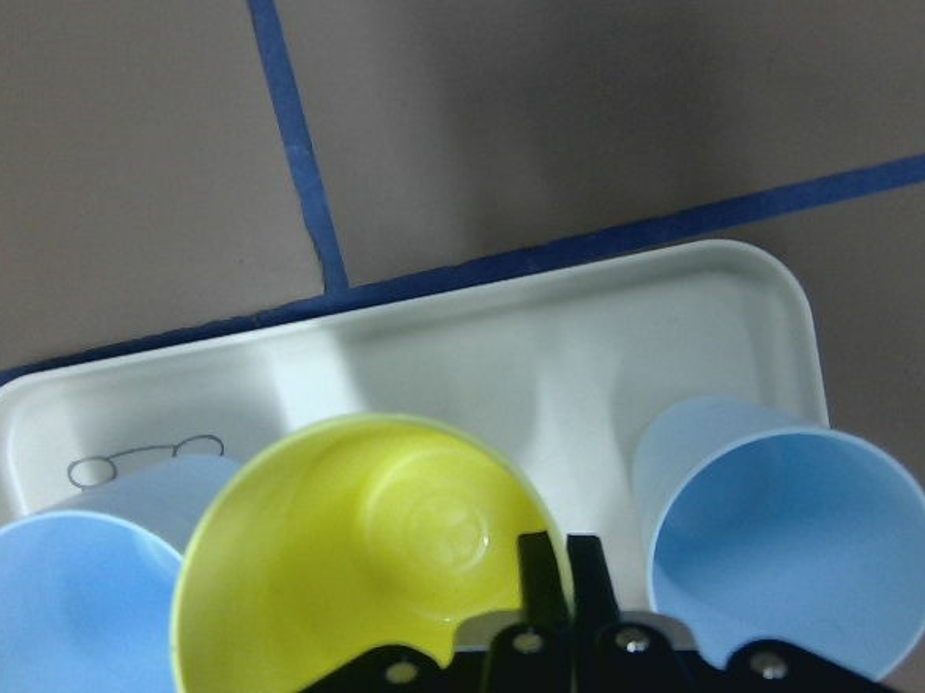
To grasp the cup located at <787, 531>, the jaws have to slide right.
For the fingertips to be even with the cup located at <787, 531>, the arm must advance 8.0 cm.
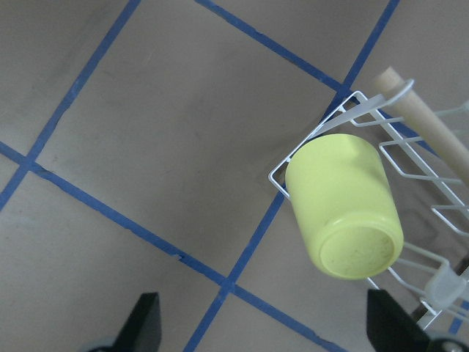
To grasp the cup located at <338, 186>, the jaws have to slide right.
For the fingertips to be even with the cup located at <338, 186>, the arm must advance 6.2 cm.
